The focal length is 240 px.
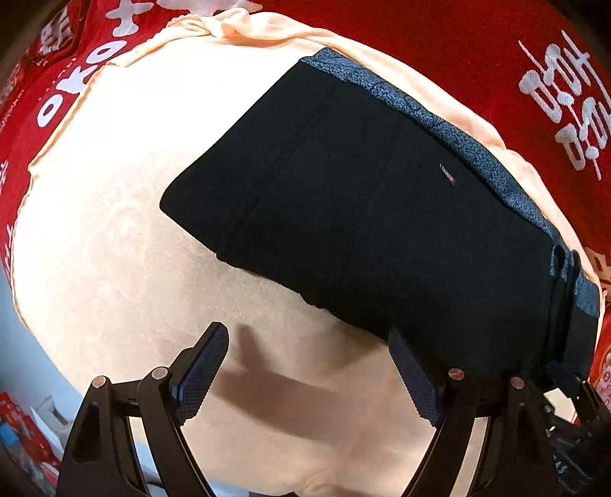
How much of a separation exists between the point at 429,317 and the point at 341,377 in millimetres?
70

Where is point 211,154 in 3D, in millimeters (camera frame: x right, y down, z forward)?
(-66, -74, 146)

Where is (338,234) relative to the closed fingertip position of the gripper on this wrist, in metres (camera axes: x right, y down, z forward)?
(0.021, -0.050, 0.010)

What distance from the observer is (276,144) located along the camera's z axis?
145 millimetres

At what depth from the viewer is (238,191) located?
14.1 centimetres

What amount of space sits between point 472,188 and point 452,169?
2.4 centimetres

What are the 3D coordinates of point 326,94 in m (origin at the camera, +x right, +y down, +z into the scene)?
(0.017, -0.131, 0.153)

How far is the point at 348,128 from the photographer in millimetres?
150

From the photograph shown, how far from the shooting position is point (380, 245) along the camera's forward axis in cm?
14.1

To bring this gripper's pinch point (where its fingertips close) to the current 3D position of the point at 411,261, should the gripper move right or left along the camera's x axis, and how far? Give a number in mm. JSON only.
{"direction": "right", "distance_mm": 68}

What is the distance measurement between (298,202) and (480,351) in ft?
0.576

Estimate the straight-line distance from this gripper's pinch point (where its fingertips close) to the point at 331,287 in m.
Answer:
0.026

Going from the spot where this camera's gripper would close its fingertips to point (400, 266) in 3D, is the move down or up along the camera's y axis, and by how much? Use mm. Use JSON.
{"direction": "up", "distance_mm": 30}

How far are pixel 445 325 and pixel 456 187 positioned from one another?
104mm

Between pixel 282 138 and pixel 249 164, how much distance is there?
0.028 m

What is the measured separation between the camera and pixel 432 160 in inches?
5.98

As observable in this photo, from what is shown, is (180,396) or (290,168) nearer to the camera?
(180,396)

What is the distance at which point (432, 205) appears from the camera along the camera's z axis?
0.481ft

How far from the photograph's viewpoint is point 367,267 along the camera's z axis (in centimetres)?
13.9

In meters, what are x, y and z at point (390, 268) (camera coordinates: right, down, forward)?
(0.053, 0.006, 0.139)

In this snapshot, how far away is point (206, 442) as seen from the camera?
127 mm

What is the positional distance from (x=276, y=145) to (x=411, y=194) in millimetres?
98

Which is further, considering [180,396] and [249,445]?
[249,445]

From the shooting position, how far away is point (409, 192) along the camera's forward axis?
0.147 m

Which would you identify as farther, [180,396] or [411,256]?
[411,256]
